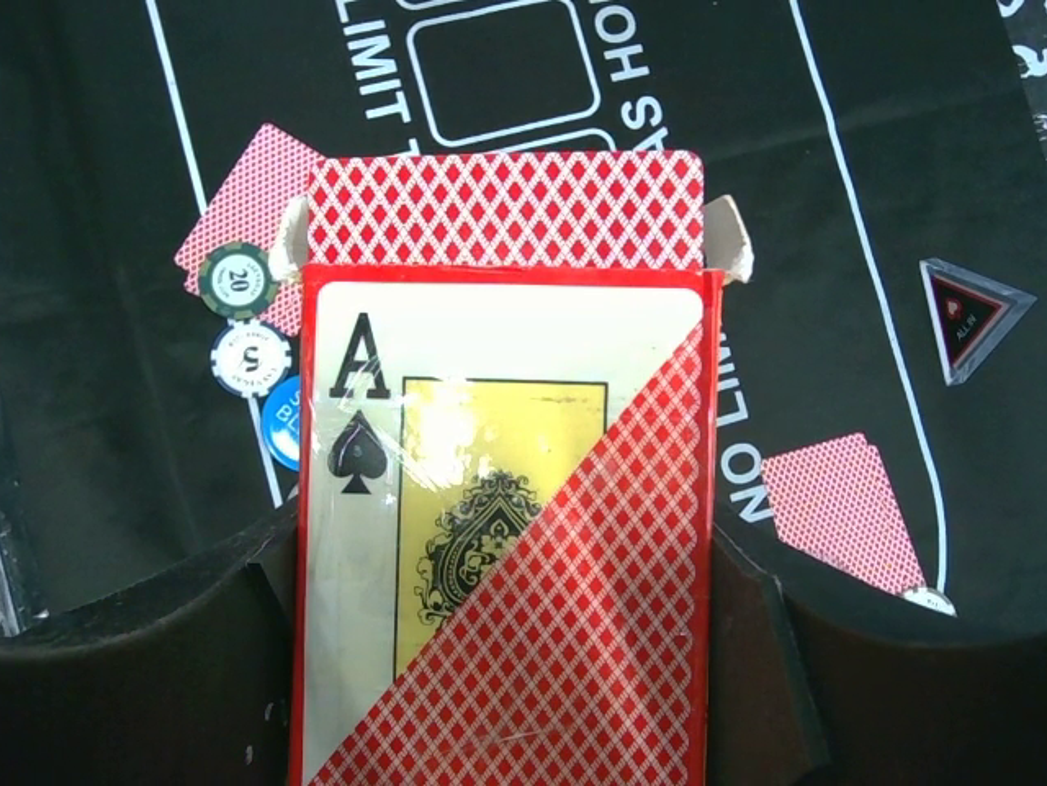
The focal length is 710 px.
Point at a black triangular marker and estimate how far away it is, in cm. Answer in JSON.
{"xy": [970, 313], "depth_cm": 36.7}
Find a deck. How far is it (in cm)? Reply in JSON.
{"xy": [506, 493], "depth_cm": 10.8}
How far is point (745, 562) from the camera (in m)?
0.096
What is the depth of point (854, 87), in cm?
40.1
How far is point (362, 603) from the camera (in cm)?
10.8
